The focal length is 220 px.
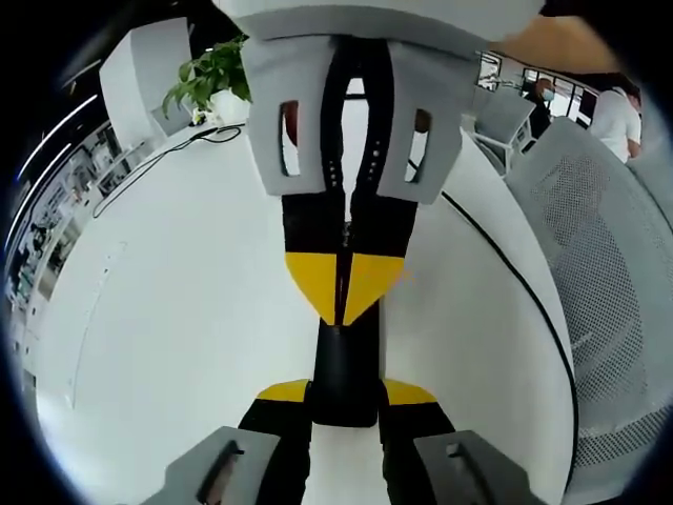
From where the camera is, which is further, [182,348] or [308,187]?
[182,348]

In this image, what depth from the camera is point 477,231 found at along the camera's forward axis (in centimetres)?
19.8

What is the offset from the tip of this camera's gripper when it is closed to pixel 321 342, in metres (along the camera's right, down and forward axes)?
(-0.014, -0.003, 0.010)

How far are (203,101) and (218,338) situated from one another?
0.694 metres

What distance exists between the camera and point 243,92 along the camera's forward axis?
0.400m

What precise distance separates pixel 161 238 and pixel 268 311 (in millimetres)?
201

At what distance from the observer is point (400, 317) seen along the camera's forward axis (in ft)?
0.500

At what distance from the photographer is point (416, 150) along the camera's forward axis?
0.301 metres

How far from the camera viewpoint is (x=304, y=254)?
3.22 inches

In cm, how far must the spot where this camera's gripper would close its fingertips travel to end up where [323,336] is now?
1.9

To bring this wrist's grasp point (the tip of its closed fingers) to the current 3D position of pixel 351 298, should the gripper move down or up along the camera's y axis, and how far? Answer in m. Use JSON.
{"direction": "up", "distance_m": 0.037}

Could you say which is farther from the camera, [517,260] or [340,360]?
[517,260]

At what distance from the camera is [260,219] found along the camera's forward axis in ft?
0.703

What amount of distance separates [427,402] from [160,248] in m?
0.300

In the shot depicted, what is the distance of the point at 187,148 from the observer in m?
0.447

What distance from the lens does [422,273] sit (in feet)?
0.565

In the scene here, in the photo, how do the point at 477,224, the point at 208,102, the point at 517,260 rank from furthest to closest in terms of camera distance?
the point at 208,102 > the point at 477,224 > the point at 517,260

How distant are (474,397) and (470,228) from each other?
158mm

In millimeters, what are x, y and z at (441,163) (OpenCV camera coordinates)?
(31, -35, 65)

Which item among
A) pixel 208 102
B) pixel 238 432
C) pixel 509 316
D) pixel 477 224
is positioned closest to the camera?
pixel 238 432

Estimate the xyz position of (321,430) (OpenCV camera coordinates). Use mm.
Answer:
(-16, 101, 110)

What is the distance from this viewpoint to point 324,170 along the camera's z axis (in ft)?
0.218

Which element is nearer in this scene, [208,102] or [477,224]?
[477,224]

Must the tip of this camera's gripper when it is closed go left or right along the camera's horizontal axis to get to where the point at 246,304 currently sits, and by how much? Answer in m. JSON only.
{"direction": "left", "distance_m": 0.077}

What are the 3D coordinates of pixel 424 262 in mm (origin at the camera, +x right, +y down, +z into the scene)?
(64, -4, 178)

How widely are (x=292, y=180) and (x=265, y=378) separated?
0.126 metres

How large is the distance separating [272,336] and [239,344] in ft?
0.091
